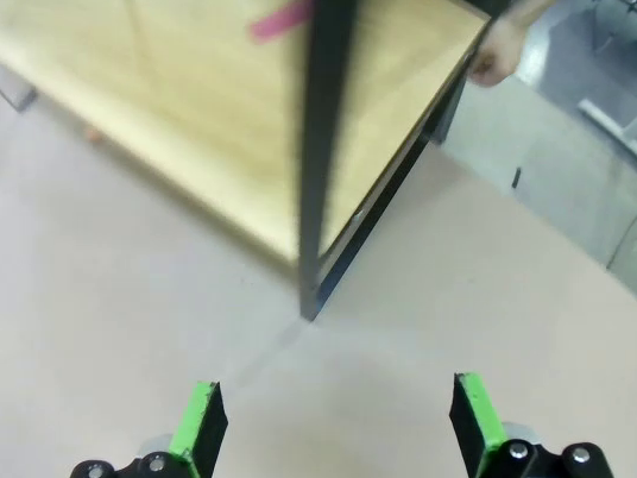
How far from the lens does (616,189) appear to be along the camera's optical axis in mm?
1375

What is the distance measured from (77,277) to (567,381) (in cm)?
46.1

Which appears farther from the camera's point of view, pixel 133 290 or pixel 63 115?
pixel 63 115

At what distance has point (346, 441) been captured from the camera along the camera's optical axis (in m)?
0.317

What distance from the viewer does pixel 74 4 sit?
0.784 feet

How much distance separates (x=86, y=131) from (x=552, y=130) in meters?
1.567

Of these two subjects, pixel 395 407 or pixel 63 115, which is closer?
pixel 395 407

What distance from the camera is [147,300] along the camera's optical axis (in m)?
0.344

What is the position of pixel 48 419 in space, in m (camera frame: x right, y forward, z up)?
(-0.246, 0.308, -0.158)

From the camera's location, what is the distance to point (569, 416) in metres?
0.325

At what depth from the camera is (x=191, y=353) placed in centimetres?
33.3

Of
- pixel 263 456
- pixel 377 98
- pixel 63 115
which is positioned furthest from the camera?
pixel 63 115

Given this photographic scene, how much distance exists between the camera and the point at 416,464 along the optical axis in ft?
1.025

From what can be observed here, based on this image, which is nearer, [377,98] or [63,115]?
[377,98]

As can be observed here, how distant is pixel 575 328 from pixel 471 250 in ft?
0.432

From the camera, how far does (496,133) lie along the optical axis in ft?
4.630

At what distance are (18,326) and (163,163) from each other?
269 millimetres

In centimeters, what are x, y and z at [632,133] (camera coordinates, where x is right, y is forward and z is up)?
(135.4, 146.3, 47.9)

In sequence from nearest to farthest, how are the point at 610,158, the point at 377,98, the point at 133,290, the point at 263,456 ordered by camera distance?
the point at 377,98 → the point at 263,456 → the point at 133,290 → the point at 610,158

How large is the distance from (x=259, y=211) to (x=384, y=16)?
0.148 meters

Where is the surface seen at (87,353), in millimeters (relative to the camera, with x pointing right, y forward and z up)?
(-203, 328, -98)

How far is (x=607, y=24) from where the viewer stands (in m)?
1.688

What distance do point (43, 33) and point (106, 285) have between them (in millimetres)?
218
